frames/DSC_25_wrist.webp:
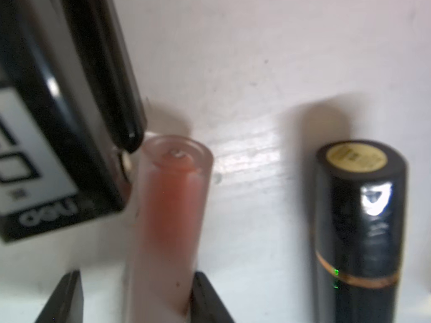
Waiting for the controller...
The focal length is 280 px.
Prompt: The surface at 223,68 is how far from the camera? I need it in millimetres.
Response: 71

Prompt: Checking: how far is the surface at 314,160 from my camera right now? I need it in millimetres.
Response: 92

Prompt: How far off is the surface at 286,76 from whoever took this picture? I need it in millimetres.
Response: 76

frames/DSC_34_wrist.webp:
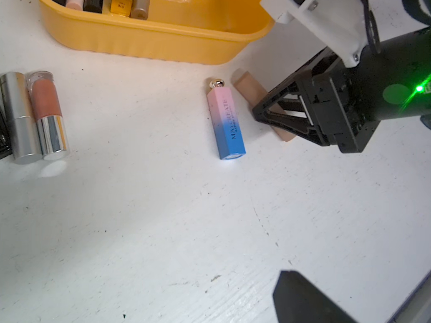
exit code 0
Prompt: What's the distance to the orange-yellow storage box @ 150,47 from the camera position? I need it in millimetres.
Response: 264

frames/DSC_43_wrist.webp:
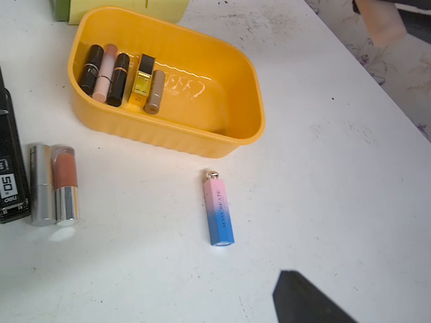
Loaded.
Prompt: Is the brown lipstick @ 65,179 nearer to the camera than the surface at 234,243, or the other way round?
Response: brown lipstick @ 65,179

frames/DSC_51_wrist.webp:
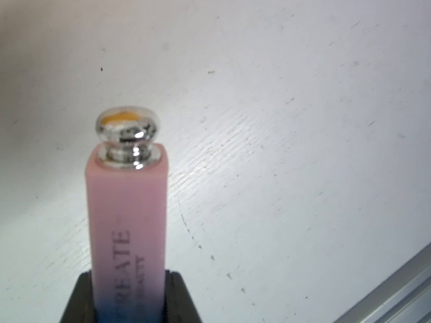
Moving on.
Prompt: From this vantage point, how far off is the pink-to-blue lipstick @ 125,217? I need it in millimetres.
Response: 64

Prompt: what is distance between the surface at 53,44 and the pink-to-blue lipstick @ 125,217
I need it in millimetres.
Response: 107

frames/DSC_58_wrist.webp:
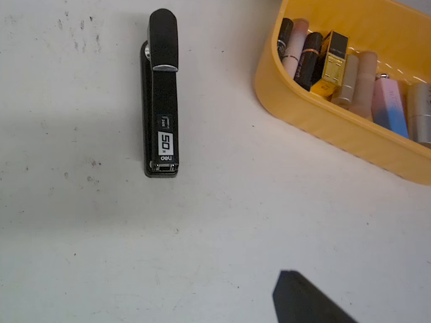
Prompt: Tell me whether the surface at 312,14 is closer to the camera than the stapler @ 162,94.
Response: no

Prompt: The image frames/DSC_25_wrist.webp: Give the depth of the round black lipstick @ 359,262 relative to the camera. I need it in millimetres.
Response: 90

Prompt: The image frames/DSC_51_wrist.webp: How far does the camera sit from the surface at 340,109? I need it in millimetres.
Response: 207

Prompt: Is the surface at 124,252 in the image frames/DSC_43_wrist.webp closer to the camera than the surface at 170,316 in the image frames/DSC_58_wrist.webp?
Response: no

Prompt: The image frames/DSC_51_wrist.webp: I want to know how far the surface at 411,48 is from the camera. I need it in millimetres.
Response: 218

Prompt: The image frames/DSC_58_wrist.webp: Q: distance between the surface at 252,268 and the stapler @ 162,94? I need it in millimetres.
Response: 167

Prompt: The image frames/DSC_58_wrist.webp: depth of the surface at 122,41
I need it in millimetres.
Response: 297

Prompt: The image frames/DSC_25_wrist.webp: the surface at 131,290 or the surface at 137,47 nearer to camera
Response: surface at 137,47

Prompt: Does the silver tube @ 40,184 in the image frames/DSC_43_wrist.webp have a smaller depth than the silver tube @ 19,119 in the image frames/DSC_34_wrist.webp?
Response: no

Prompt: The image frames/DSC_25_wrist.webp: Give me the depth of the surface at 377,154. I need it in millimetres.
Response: 82

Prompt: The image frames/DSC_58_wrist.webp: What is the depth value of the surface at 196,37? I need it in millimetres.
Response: 331

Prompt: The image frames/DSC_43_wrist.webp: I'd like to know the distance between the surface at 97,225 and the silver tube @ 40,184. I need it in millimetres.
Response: 70

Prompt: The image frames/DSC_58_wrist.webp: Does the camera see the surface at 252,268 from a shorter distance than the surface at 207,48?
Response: yes

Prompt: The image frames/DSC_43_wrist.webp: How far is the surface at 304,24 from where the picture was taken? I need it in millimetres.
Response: 694

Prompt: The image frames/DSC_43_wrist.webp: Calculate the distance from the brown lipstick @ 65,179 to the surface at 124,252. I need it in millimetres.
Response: 91

